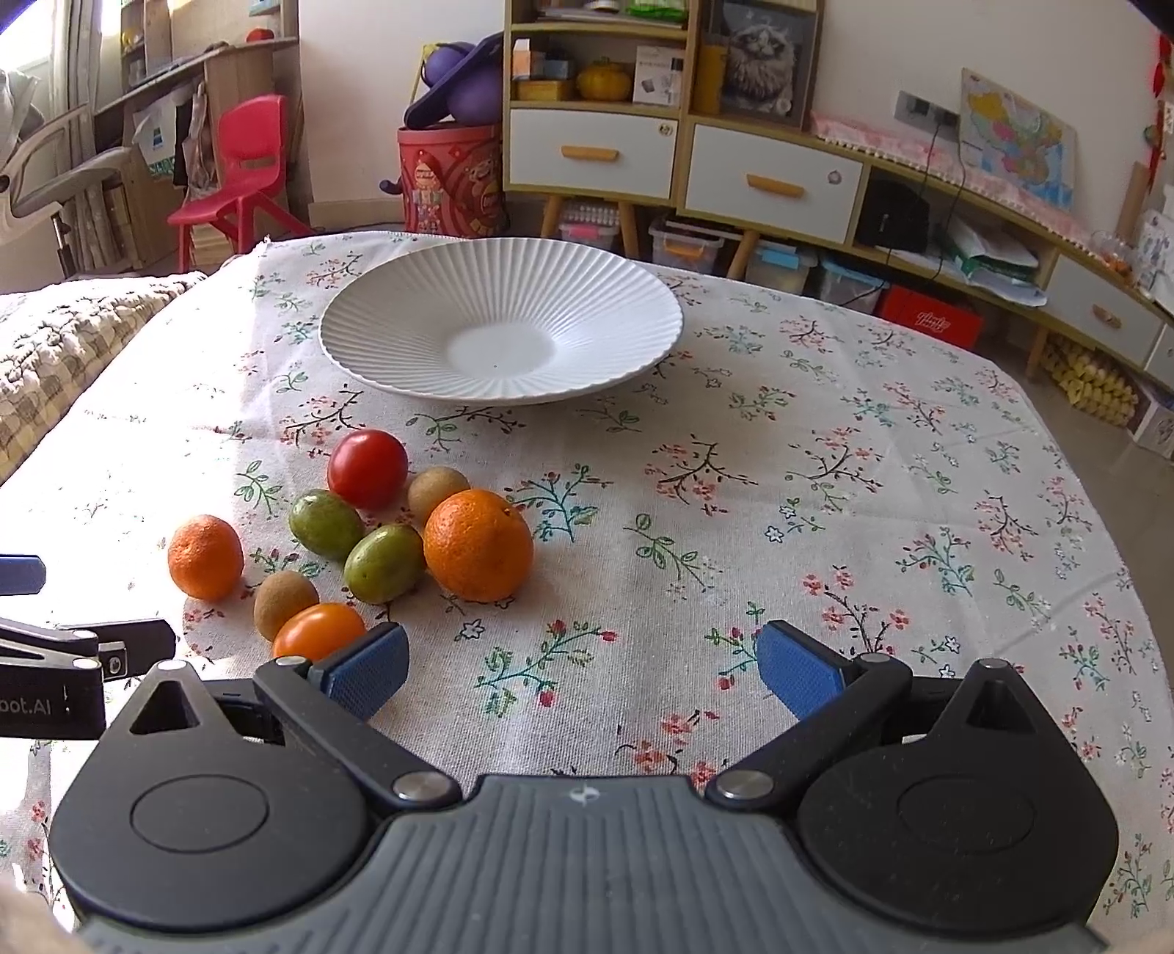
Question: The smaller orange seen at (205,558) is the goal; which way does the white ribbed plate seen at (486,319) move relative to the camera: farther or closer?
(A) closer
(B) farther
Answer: A

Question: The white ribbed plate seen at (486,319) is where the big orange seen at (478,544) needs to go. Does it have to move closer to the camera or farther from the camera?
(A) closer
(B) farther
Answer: B

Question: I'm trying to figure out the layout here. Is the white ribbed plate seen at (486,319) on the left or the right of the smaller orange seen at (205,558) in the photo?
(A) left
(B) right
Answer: B

